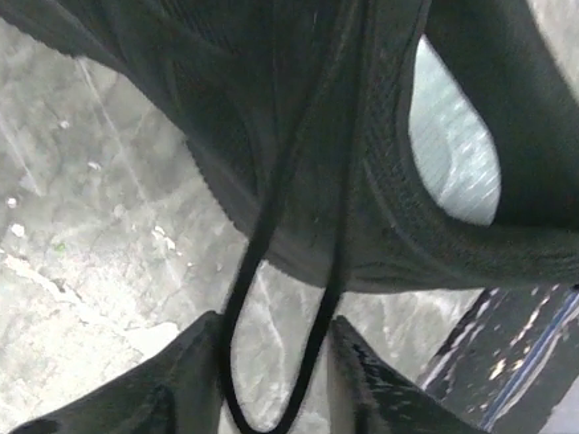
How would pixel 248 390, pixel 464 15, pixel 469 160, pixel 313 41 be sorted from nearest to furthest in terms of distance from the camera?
1. pixel 313 41
2. pixel 464 15
3. pixel 248 390
4. pixel 469 160

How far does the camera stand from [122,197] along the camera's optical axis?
0.193m

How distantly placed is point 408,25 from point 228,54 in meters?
0.038

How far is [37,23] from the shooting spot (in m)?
0.155

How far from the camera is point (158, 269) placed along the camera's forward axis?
8.08 inches

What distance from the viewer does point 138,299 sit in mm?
204

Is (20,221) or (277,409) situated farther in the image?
(277,409)

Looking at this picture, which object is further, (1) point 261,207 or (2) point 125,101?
(2) point 125,101

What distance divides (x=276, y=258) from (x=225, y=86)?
6.7 cm

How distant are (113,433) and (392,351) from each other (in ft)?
0.723

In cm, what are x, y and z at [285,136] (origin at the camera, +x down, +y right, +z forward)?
(-1.8, -0.1, 13.2)

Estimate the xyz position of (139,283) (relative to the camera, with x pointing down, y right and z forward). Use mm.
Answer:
(24, -53, 203)

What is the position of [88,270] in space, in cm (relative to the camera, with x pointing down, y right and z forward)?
(1.8, -6.8, 19.3)

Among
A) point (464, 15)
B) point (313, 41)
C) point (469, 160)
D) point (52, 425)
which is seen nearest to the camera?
point (52, 425)

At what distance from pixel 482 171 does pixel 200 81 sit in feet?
0.598

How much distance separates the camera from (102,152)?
7.38 inches

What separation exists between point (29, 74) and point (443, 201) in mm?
179

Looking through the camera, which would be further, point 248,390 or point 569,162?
point 248,390

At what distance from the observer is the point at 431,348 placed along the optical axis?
0.289 metres

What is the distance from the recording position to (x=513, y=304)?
315 millimetres

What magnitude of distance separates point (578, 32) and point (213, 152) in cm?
23.0

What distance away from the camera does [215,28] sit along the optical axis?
12.3 cm

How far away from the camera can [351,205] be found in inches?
5.52
